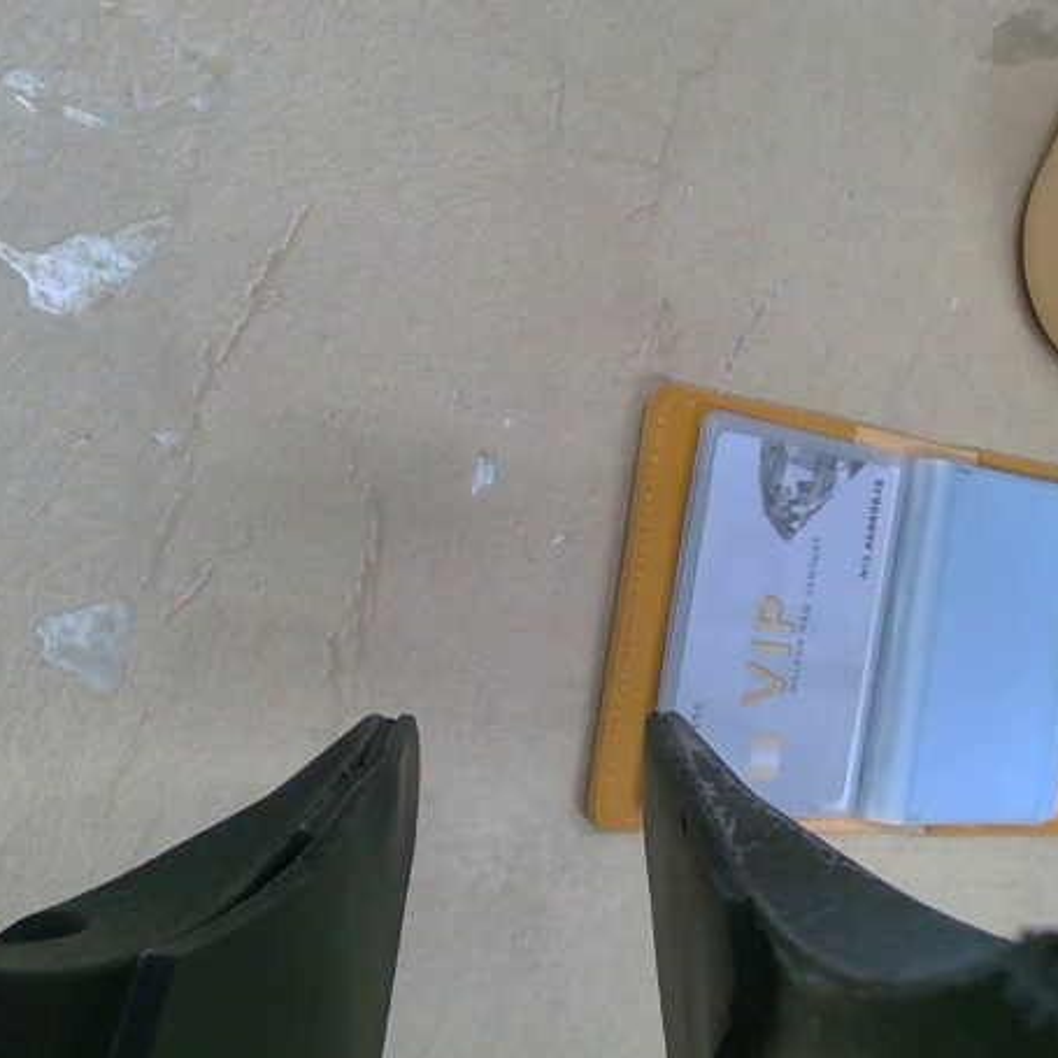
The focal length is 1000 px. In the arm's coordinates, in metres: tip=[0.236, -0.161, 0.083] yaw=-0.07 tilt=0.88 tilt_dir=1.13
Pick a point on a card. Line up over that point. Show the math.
Card: at (794, 505)
Going straight down, the gripper lands at: (408, 674)
Error right in the picture ≈ 0.091 m
Error up in the picture ≈ 0.036 m
Picture right, in the arm's axes = (cos(yaw), sin(yaw)) = (cos(-0.07), sin(-0.07)) = (0.998, -0.070)
Picture up, in the arm's axes = (-sin(yaw), cos(yaw)) = (0.070, 0.998)
Move = error right · picture right + error up · picture up = 0.091 · (0.998, -0.070) + 0.036 · (0.070, 0.998) = (0.093, 0.030) m
Target = tip + move = (0.236, -0.161) + (0.093, 0.030) = (0.329, -0.131) m
Length of the move = √(0.093² + 0.030²) = 0.098 m
Lined up to begin with (within 0.02 m)? 0.098 ≥ 0.02, so no
